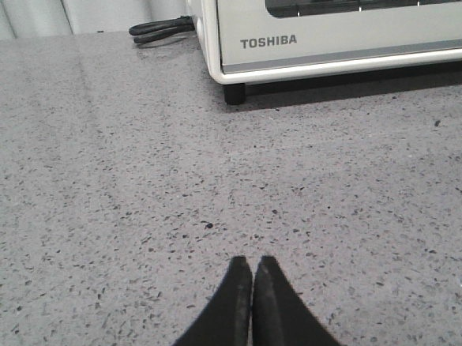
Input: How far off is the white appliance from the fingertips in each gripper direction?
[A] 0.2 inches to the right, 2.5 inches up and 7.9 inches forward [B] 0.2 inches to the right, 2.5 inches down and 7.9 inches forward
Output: A
